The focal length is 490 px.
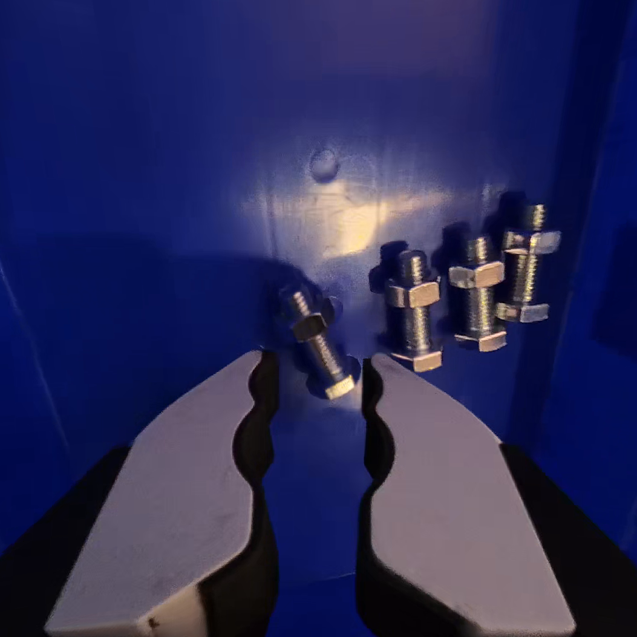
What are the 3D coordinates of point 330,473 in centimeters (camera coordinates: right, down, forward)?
(0.5, 6.4, 18.8)

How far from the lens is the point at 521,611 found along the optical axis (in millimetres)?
59

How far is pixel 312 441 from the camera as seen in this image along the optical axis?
181mm

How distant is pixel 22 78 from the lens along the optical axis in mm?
126

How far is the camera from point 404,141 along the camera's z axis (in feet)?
0.493

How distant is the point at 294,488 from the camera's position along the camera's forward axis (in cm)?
18.7

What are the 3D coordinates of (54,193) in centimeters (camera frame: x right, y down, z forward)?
(-6.8, -3.0, 13.4)

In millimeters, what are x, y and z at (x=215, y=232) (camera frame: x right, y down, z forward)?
(-29, -23, 147)

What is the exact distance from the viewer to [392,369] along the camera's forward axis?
117mm

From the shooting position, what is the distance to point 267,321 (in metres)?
0.160

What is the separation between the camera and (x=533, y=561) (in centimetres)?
6.7

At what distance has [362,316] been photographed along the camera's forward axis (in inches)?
6.56
